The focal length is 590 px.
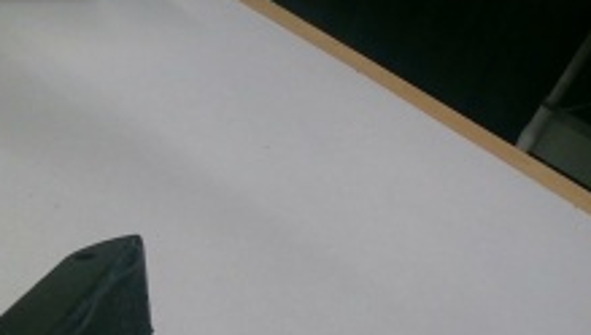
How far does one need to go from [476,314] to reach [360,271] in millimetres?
61

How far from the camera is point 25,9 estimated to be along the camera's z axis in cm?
38.1

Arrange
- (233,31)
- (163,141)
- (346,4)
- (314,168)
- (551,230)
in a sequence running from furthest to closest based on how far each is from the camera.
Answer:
(346,4) > (233,31) > (551,230) > (314,168) > (163,141)

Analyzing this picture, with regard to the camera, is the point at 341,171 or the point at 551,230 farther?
the point at 551,230

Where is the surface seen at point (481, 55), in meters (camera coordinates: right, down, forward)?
(0.571, -0.339, 1.809)

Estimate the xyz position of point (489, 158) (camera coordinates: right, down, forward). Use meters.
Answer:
(0.146, -0.007, 0.436)

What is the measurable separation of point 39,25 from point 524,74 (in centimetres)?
160.1

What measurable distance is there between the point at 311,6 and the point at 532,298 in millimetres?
1427

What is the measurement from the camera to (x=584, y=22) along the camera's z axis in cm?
159.6

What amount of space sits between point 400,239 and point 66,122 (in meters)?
0.178

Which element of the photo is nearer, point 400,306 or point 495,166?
point 400,306

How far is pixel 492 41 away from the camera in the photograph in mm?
1777

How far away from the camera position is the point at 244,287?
0.785ft

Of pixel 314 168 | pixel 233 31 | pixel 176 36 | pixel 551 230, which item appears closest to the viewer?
pixel 314 168

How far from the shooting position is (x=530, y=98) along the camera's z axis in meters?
1.730

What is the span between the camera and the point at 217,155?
316 mm

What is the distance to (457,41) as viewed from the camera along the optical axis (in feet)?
6.093

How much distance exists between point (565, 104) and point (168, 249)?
5.430 ft

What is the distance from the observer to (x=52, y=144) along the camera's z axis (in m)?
0.278

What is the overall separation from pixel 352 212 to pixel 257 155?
61 mm

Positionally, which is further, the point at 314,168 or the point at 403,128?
the point at 403,128

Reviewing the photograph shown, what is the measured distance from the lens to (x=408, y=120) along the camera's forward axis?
0.441 metres

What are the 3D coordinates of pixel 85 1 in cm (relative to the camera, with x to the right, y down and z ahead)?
(-14.3, -11.2, 42.2)
